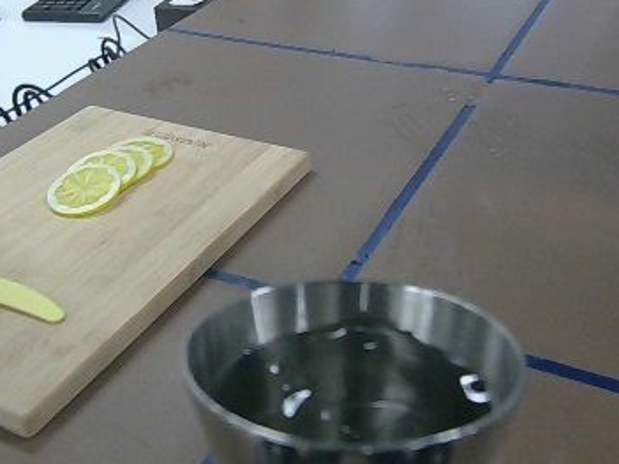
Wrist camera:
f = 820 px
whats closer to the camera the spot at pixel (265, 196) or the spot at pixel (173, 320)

the spot at pixel (173, 320)

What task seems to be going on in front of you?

preparing a drink or food

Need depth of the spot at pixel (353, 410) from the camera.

16.6cm

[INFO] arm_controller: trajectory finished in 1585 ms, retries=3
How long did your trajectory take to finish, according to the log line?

1585 ms

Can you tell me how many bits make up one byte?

eight

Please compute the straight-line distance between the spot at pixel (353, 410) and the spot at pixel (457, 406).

2.0cm

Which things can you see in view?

cutting board, lemon slices, yellow blade, metal cup, blue tape, black cable, keyboard

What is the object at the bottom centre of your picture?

a shiny metal cup

